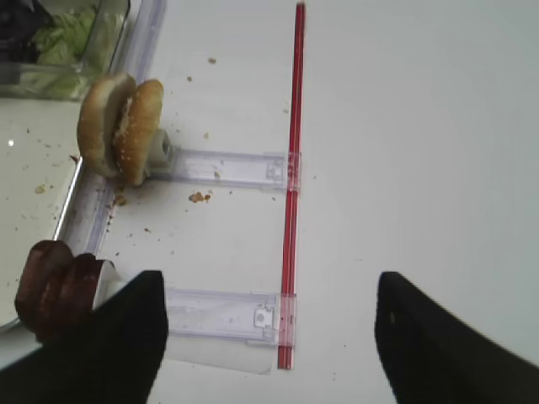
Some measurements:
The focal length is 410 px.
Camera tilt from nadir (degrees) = 26
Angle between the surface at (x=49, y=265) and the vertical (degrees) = 30
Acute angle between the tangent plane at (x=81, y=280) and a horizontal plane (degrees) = 15
